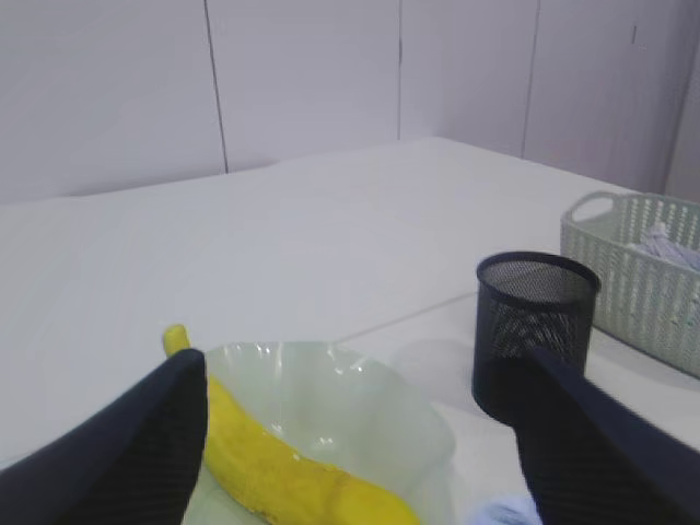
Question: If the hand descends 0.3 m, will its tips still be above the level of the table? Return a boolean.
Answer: False.

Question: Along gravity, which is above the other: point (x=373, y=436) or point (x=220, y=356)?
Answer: Point (x=220, y=356).

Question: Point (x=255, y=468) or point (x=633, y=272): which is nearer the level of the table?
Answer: Point (x=255, y=468).

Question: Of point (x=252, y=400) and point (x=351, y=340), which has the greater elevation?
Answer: Point (x=252, y=400).

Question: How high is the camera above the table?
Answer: 0.284 m.

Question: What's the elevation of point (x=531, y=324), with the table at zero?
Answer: 0.086 m.

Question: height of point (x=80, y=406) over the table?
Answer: 0.000 m.

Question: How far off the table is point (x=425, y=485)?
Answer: 0.041 m.

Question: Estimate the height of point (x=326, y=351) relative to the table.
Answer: 0.048 m.

